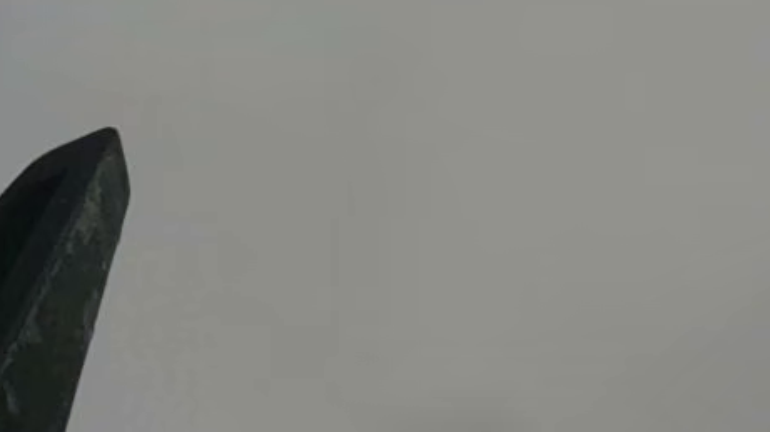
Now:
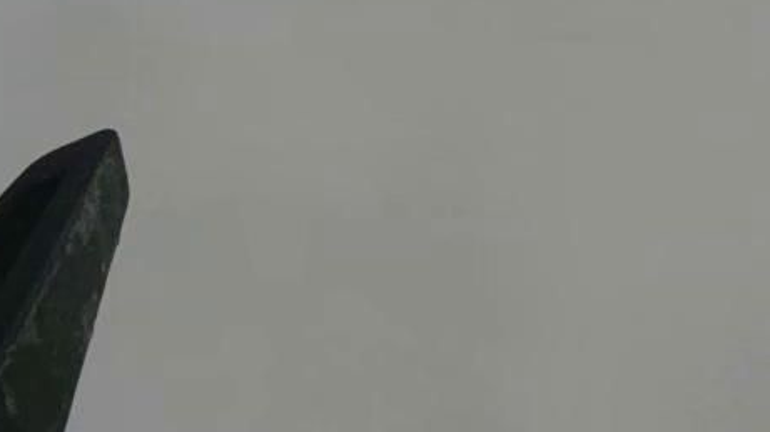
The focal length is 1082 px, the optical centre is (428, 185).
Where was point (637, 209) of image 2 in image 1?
[519, 198]
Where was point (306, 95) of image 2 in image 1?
[160, 93]
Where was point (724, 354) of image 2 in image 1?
[617, 359]
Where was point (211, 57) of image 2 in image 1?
[52, 54]
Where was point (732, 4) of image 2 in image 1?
out of view
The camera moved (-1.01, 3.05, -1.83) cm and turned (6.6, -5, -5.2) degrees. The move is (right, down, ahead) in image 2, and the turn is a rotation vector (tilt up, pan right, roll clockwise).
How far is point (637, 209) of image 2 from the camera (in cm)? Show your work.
Same point in image 1: (519, 198)
Lens distortion: small
Corrected for the turn = (519, 198) rotated by (-6.6, 5, 5.2) degrees = (609, 337)
Disparity in y = 337 − 209 = 128 px
Pixels from centre = 337 − 185 = 152 px
Depth = (focal length × move down − pixels from centre × move ahead) / disparity = (1082 × 3.05 − 152 × (-1.83)) / 128 = (3300.1 − (-278.16)) / 128 = 3578.26 / 128 = 28.0 cm
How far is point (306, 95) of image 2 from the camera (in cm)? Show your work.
Same point in image 1: (160, 93)
Lens distortion: small
Corrected for the turn = (160, 93) rotated by (-6.6, 5, 5.2) degrees = (263, 199)
Disparity in y = 199 − 95 = 104 px
Pixels from centre = 199 − 185 = 14 px
Depth = (focal length × move down − pixels from centre × move ahead) / disparity = (1082 × 3.05 − 14 × (-1.83)) / 104 = (3300.1 − (-25.62)) / 104 = 3325.72 / 104 = 32.0 cm
